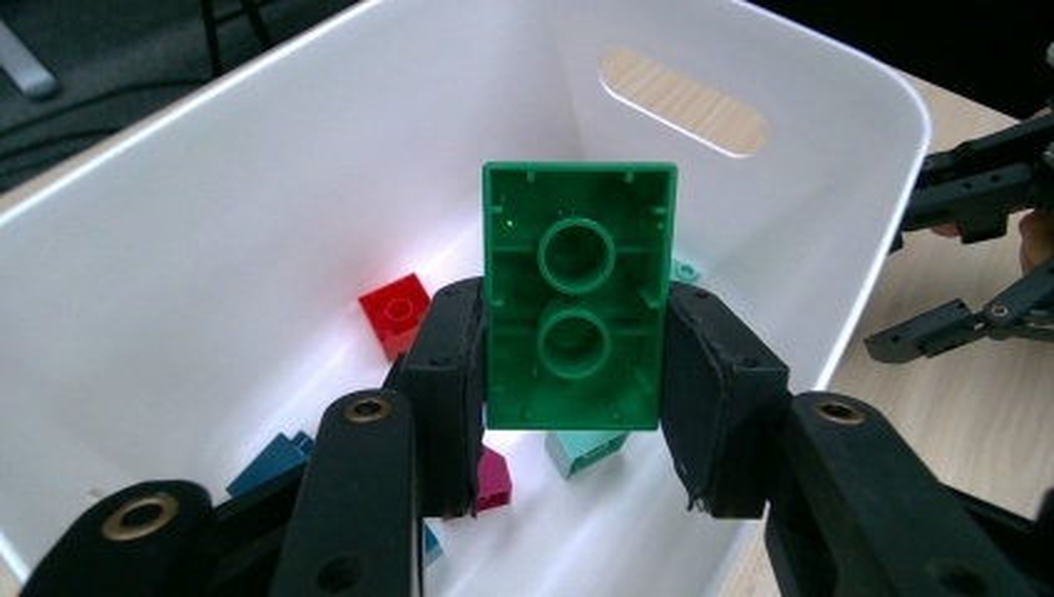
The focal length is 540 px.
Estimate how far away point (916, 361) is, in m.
0.294
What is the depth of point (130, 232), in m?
0.160
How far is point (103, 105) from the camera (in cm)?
127.1
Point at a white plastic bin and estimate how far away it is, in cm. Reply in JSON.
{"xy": [858, 85], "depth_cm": 19.1}
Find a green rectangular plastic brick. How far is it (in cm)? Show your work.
Pixel: (575, 312)
Edges: (580, 162), (580, 429)
Size in pixels = 429 - 162 = 267 px
True size ≈ 5.0 cm
Depth = focal length * true size / size in pixels = 540 * 5.0 / 267 = 10.1 cm
